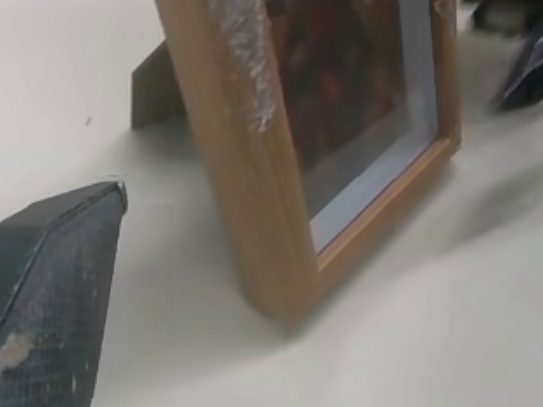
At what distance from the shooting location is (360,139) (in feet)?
0.791

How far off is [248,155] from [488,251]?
5.07 inches

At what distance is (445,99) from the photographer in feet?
0.872

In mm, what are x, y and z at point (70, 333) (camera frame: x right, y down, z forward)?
(-23, 15, 78)

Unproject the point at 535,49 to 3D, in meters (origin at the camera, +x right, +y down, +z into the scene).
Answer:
(0.111, -0.065, 0.281)

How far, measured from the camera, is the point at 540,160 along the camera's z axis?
0.996 feet

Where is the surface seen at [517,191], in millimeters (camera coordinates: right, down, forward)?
(107, -5, 293)

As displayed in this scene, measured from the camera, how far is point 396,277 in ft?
0.857

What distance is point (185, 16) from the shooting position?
0.168 metres

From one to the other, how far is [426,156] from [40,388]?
21.8 cm

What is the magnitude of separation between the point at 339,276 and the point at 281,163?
2.23 inches

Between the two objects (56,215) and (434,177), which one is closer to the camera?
(56,215)

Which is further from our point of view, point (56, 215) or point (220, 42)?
point (220, 42)

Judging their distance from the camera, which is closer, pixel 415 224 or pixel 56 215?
pixel 56 215

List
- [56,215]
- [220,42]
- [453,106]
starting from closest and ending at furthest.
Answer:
[56,215] → [220,42] → [453,106]

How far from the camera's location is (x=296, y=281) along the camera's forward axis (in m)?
0.221

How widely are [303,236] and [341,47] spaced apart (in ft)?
0.205

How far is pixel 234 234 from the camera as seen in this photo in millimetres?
211

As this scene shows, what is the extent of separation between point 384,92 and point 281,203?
6.8cm

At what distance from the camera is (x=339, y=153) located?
0.767 feet

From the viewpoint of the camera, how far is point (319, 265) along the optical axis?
22.9 cm

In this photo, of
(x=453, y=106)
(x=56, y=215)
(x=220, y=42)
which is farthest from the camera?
(x=453, y=106)

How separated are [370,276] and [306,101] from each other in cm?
8.0
